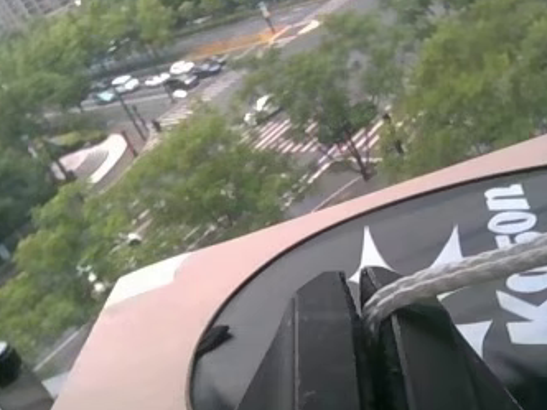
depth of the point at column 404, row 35 I'd say 0.922 m.
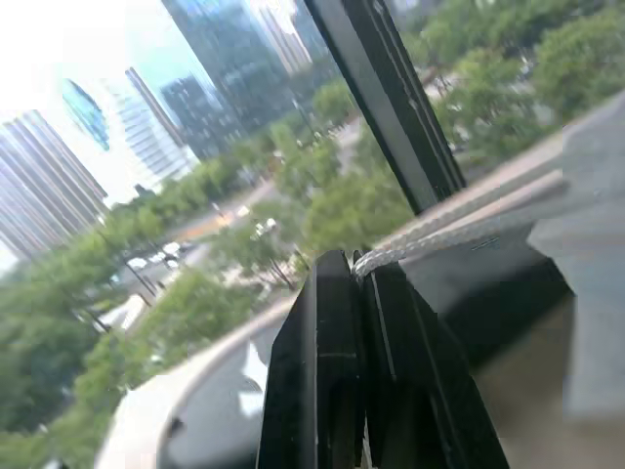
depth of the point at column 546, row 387 I'd say 0.209 m.
